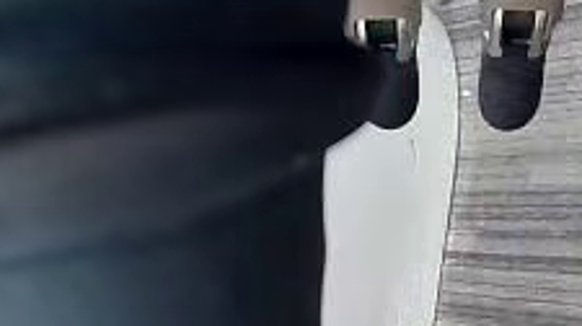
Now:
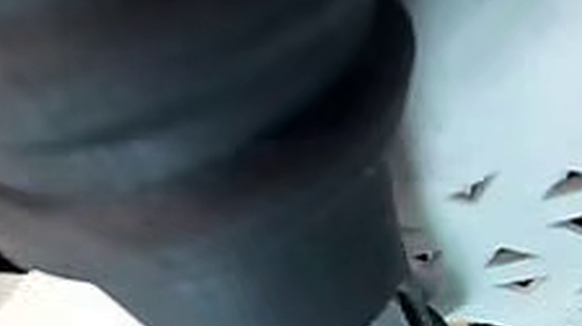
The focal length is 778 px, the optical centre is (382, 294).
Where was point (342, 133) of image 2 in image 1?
on the gripper
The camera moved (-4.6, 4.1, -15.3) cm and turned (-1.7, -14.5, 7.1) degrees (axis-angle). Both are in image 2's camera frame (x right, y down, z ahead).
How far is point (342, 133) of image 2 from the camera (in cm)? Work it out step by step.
Match in image 1: it moves with the camera, so can't triangulate
Depth by eye ~ 6.0 cm
